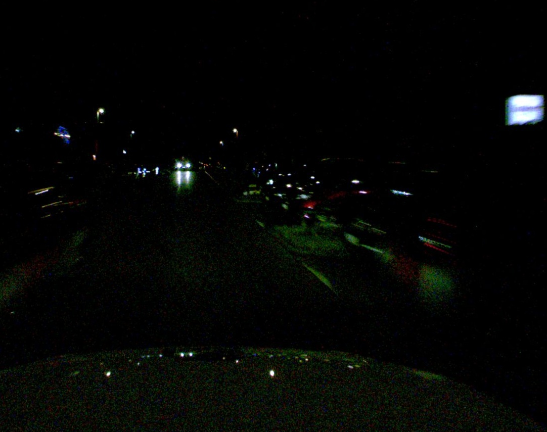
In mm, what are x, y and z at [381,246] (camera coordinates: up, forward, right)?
(-300, 5500, 1109)

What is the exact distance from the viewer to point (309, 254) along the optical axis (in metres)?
8.31

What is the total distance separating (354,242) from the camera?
7.11 meters

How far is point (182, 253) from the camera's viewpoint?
27.2ft

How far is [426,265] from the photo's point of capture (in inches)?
159

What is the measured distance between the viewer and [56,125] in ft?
103

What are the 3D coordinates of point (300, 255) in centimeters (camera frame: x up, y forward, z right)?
(-61, 825, 41)

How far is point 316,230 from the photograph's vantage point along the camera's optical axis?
10189 mm

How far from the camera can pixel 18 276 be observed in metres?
3.92

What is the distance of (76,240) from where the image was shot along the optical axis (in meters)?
5.86

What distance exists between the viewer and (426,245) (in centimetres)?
398
